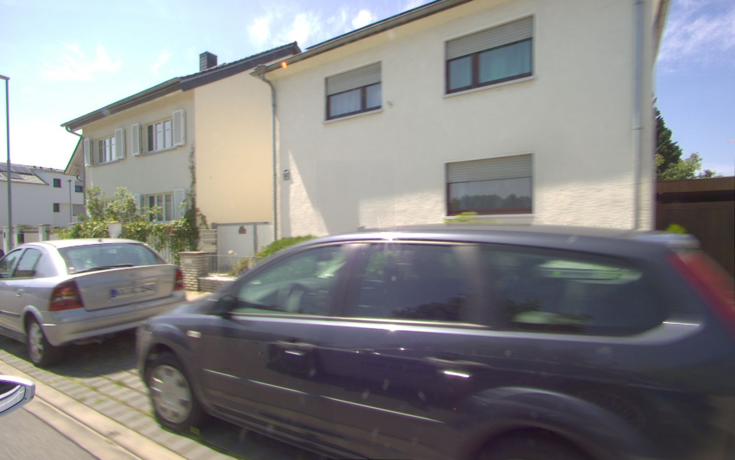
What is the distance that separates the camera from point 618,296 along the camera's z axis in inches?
98.3

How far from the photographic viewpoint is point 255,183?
16.6 m

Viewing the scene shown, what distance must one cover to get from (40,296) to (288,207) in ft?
26.0

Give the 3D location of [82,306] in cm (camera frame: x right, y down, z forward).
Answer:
(-329, 77, 433)

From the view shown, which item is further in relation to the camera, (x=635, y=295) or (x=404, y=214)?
(x=404, y=214)

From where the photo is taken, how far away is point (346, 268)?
7.26 ft

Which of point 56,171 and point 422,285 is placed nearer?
point 422,285

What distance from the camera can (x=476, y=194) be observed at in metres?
8.74

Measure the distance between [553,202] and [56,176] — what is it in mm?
57093

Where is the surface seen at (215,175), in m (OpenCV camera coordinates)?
(-6.03, -2.34, 14.90)

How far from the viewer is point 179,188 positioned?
48.6ft

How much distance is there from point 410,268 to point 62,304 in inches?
157

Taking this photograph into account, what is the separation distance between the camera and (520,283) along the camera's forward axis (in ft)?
9.06

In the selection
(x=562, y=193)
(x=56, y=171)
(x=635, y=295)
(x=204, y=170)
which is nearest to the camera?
(x=635, y=295)

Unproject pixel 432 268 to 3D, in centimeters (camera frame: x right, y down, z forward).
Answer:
(51, 24, 298)

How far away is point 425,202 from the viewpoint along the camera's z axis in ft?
30.6

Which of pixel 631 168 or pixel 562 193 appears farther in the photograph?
pixel 562 193

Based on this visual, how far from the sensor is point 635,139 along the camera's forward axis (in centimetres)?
694

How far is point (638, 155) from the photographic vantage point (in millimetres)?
6819

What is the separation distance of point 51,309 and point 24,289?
65cm

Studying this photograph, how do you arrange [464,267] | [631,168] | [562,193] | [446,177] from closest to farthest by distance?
1. [464,267]
2. [631,168]
3. [562,193]
4. [446,177]

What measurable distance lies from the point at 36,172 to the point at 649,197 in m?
61.2

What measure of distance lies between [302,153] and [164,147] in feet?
25.0
